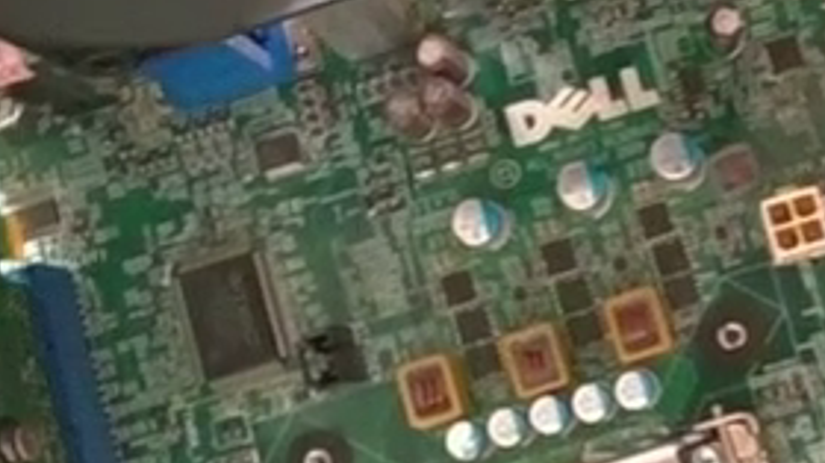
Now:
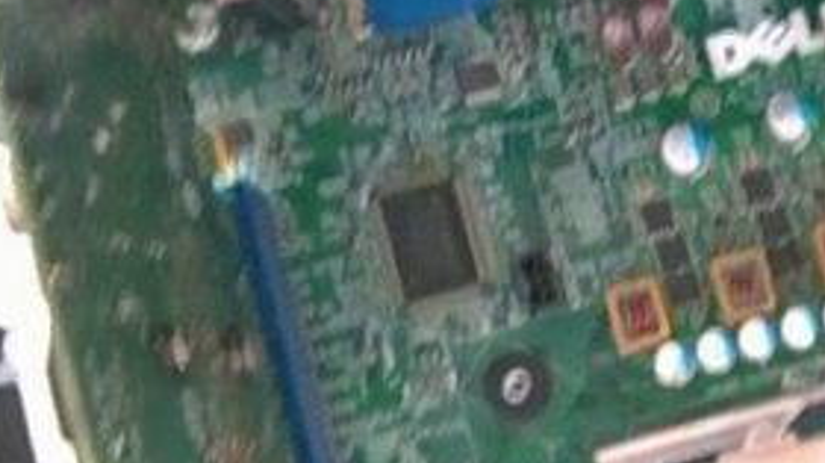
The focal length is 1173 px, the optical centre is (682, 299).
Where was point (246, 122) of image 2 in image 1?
[52, 200]
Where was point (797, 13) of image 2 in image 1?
[597, 78]
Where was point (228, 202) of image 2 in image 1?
[19, 286]
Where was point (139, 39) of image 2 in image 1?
out of view
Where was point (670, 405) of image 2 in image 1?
out of view
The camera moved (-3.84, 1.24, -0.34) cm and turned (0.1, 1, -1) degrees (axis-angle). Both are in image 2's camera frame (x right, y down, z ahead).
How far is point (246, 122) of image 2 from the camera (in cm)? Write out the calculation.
Match in image 1: (52, 200)
Lens distortion: small
Corrected for the turn = (52, 200) rotated by (-0.1, -1, 1) degrees = (27, 190)
Parallax in x = 27 − 246 = -219 px
Pixels from centre = 27 − 682 = -655 px
Depth = (focal length × move right − pixels from centre × move ahead) ÷ parallax = (1173 × (-3.84) − (-655) × (-0.34)) ÷ (-219) = (-4504.32 − 222.7) ÷ (-219) = -4727.02 ÷ (-219) = 21.6 cm
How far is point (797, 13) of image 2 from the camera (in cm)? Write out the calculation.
Match in image 1: (597, 78)
Lens distortion: small
Corrected for the turn = (597, 78) rotated by (-0.1, -1, 1) degrees = (580, 78)
Parallax in x = 580 − 797 = -217 px
Pixels from centre = 580 − 682 = -102 px
Depth = (focal length × move right − pixels from centre × move ahead) ÷ parallax = (1173 × (-3.84) − (-102) × (-0.34)) ÷ (-217) = (-4504.32 − 34.68) ÷ (-217) = -4539 ÷ (-217) = 20.9 cm
